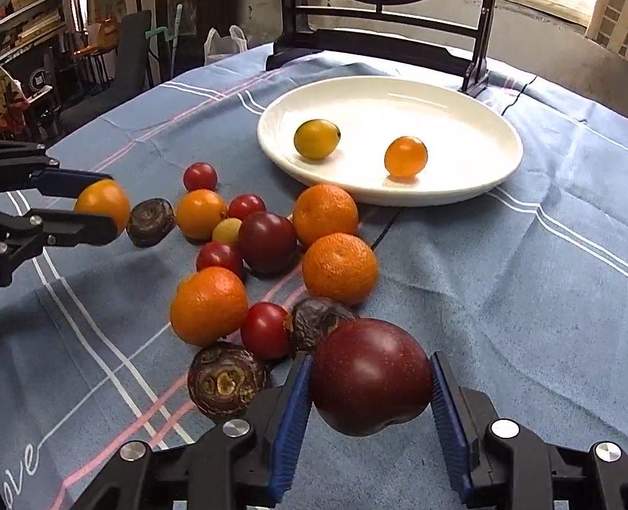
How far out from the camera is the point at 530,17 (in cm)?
76.7

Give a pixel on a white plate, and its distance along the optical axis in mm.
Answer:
(463,110), 363 mm

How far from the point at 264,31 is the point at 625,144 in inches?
62.01

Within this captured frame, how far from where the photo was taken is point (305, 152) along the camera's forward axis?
30.3 cm

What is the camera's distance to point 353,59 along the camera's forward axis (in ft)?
1.851

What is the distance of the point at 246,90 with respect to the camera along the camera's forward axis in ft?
1.581

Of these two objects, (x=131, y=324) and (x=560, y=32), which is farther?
(x=560, y=32)

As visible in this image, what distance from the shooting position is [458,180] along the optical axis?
28.7 centimetres

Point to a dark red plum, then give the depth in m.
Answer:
(370, 375), 0.096 m

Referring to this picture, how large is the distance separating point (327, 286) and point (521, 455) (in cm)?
14.6

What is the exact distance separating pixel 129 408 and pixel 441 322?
18.3 cm

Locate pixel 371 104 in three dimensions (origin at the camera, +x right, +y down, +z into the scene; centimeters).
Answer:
(6.4, -18.2, 40.0)

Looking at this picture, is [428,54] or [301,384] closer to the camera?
[301,384]

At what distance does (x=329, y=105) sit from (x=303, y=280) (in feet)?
0.834

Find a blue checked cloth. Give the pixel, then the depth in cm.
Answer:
(572, 283), 20.8 cm

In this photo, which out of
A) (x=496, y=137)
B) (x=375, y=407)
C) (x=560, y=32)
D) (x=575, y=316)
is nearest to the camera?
(x=375, y=407)

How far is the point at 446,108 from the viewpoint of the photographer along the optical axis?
0.375 metres

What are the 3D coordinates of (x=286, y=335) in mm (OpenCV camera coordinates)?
(-15, 41, 178)

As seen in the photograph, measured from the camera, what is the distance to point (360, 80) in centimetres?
40.4

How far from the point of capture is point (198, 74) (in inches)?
21.74
